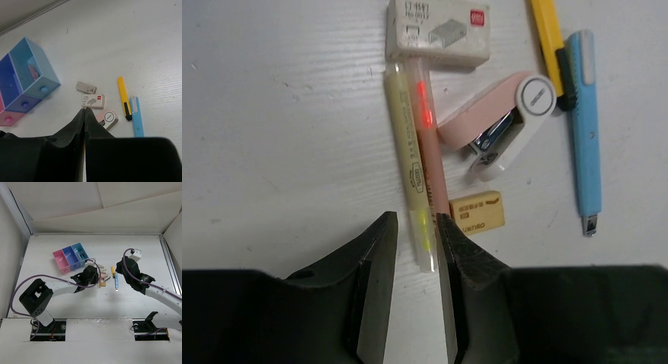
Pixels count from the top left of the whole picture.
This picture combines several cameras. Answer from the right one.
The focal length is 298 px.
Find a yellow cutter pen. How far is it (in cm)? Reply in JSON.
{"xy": [547, 38], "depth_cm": 18.5}
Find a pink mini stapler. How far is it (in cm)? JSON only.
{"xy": [501, 125], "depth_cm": 16.7}
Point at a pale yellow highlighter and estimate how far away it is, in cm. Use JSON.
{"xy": [408, 159], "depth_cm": 16.5}
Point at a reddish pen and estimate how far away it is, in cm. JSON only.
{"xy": [429, 144], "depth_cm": 16.7}
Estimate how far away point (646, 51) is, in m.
0.220
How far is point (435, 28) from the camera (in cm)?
15.4
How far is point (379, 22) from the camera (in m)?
0.160
